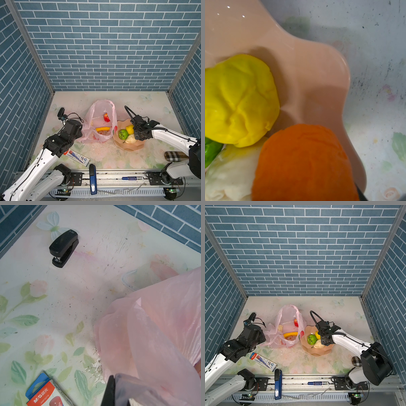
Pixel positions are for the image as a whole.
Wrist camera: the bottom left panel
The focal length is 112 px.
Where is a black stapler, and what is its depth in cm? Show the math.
Location: (64, 248)
Endpoints: (52, 263), (73, 230)
Size in the image = sqrt((73 - 52)**2 + (263 - 230)**2) = 39 px
True size ~ 10.6 cm
Depth = focal length * true size / size in the image = 112 * 10.6 / 39 = 30.4 cm
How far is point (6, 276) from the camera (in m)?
0.28
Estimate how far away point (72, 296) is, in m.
0.30
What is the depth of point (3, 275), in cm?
27.8
